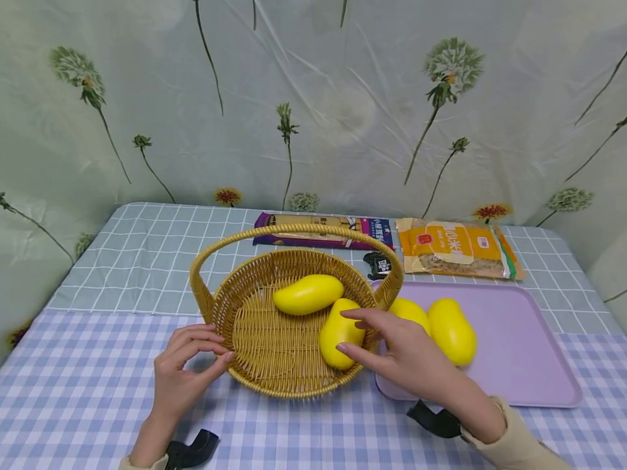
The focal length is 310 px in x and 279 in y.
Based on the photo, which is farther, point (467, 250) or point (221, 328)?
point (467, 250)

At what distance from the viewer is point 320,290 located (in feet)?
1.70

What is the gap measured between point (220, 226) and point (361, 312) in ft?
1.38

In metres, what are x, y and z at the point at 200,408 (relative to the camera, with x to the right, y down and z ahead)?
(-0.161, 0.274, 0.431)

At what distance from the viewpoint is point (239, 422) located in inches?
16.62

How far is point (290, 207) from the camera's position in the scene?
720mm

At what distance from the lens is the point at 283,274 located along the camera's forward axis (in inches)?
22.34

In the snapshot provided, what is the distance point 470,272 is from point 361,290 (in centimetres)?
24.8

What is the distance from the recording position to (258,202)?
73.1 centimetres

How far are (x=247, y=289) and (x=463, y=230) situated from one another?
17.95 inches

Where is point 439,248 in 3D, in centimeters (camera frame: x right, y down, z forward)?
(24.8, 2.9, 60.9)

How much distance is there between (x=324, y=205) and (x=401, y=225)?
0.600 feet

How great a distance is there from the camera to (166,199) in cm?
74.5

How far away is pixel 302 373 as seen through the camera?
46.0 cm

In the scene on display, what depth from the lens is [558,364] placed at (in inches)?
19.09

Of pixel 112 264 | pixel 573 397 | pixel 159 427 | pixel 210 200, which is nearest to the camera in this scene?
pixel 159 427

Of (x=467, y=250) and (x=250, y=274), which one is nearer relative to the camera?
(x=250, y=274)

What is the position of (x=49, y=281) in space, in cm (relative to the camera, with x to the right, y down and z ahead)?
(-47.4, 9.2, 53.8)

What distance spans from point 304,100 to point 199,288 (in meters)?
0.37

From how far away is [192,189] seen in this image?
0.74 meters

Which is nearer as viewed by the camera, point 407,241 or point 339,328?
point 339,328

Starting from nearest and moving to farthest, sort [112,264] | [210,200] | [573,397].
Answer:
[573,397], [112,264], [210,200]

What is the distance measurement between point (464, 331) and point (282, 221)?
397mm
